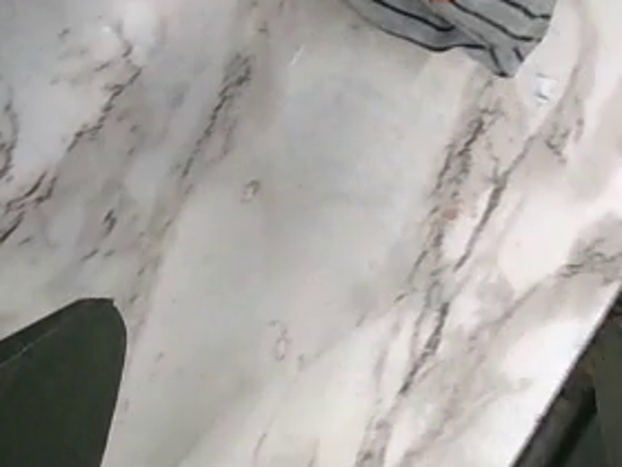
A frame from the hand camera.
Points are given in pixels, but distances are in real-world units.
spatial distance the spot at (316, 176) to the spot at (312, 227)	0.5 inches
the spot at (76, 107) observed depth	7.4 inches
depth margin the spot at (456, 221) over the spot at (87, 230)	2.4 inches
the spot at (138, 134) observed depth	7.7 inches
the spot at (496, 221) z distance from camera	10.5 inches
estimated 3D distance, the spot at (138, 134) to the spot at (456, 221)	4.0 inches
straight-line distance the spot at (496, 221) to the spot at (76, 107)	5.3 inches
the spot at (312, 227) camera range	9.0 inches
